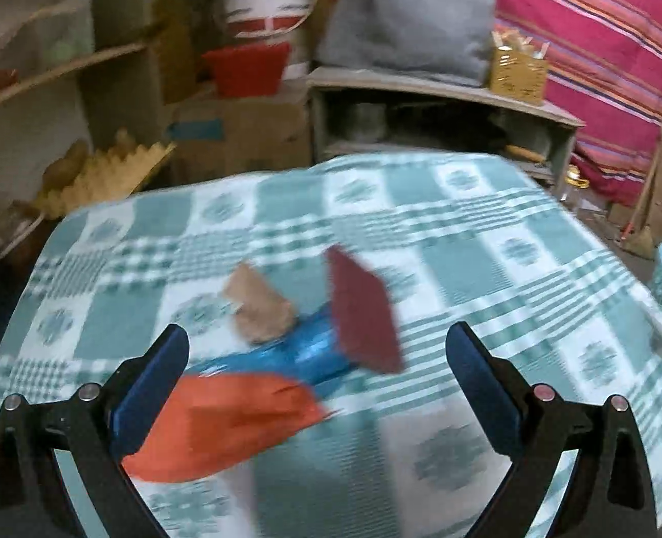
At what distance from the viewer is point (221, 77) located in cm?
60.5

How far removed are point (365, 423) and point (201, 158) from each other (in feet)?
2.264

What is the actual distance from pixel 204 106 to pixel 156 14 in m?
0.295

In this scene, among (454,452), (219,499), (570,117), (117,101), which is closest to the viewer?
(219,499)

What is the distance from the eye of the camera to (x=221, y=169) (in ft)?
2.257

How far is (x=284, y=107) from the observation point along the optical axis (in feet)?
1.913

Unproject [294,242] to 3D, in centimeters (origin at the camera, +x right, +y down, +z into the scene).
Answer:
(-3.6, -2.6, 30.5)

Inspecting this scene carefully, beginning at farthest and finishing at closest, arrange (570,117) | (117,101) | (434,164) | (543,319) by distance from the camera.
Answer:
1. (570,117)
2. (117,101)
3. (434,164)
4. (543,319)

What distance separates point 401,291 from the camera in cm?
25.9

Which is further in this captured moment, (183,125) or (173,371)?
(183,125)

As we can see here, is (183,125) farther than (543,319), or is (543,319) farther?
(183,125)

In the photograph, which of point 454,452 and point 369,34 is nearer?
point 454,452

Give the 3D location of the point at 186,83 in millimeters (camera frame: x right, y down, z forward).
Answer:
(-391, -496, 683)

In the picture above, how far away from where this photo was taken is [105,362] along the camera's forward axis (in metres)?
0.195

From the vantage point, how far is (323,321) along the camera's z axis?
192 mm

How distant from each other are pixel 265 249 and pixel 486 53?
77.1 cm

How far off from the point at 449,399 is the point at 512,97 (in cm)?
77.9

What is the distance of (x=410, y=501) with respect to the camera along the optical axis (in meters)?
0.140

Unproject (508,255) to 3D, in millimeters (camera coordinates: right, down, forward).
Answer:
(184, -10, 290)

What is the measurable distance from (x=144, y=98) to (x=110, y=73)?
0.128 metres

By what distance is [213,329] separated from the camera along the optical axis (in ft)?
0.748

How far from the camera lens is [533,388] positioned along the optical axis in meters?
0.069

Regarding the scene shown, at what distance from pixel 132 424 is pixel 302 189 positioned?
1.090 feet
